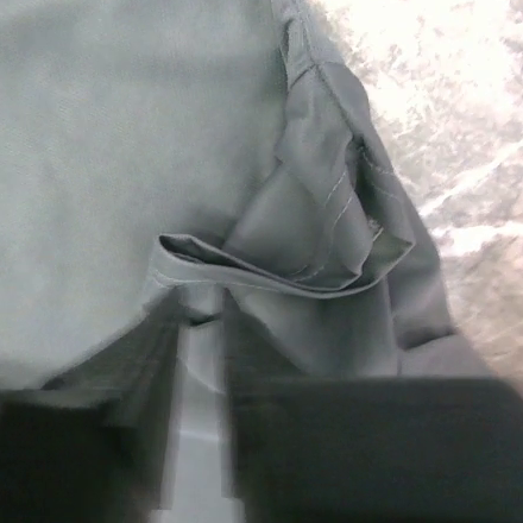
how far forward along the gripper's pointing direction is the grey cloth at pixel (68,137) relative to the finger tips
Answer in cm. Round it. Write numbers in words. six centimetres
Which direction, left or right, aligns the end effector with the grey cloth? left
